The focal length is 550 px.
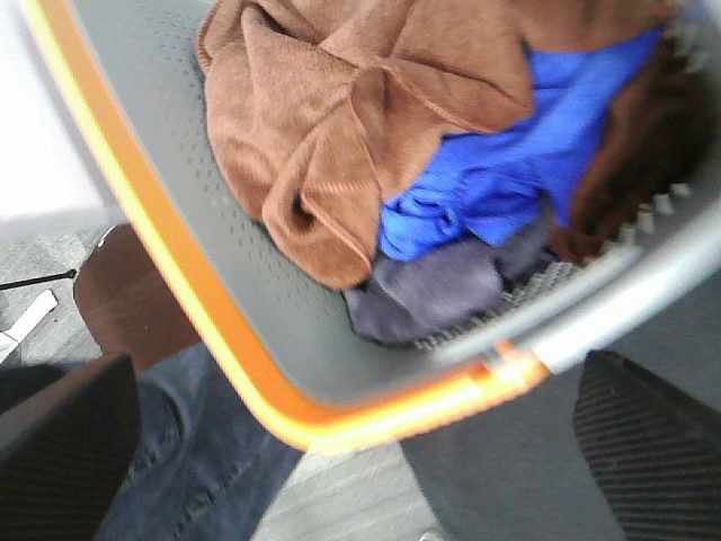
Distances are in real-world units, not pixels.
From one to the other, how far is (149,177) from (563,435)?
32.3cm

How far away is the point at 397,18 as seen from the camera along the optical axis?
11.84 inches

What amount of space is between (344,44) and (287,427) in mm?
206

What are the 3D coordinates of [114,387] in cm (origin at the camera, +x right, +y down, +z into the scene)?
(-4.7, 2.7, 10.8)

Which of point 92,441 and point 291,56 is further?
point 291,56

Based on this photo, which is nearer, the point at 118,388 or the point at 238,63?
the point at 118,388

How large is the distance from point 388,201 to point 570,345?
0.446 ft

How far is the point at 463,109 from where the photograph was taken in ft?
0.936

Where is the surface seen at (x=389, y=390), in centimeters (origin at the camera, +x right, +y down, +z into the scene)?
(1.6, 7.4, 28.4)

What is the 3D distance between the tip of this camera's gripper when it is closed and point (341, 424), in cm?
15.9

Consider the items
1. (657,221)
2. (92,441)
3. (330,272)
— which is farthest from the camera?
(330,272)

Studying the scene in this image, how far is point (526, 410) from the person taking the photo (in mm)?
403

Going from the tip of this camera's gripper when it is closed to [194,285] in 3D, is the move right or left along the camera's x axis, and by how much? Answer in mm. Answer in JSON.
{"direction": "left", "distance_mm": 89}

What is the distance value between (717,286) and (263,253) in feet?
0.912

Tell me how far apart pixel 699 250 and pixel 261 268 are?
240mm

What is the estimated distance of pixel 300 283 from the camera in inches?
14.88

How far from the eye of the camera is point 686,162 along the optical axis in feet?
0.882

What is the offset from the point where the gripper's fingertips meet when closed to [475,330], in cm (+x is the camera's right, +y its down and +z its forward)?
(6.2, 1.3, 17.3)

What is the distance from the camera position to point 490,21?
10.93 inches

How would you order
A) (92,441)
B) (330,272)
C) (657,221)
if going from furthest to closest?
(330,272), (657,221), (92,441)

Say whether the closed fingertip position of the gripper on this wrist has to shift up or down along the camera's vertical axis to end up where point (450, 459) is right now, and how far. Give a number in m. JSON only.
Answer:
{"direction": "down", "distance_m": 0.135}

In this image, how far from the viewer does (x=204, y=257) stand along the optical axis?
12.50 inches

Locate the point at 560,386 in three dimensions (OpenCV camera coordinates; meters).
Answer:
(0.140, 0.097, 0.388)

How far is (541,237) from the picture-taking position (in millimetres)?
301

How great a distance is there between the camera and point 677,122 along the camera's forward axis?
0.265m

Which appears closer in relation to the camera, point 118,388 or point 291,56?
point 118,388

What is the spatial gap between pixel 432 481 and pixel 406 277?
0.207 metres
